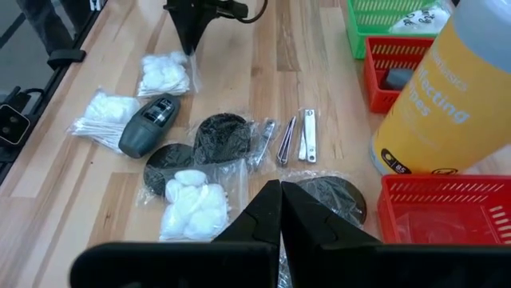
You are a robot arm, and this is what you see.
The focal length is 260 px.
Q: Would panning the wrist camera slightly right bring the dark disc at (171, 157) nearer the image centre?
A: No
Q: Would nudging the dark disc a little to the right in the camera's view make the gap between the dark disc and the gripper smaller or larger?
A: Smaller
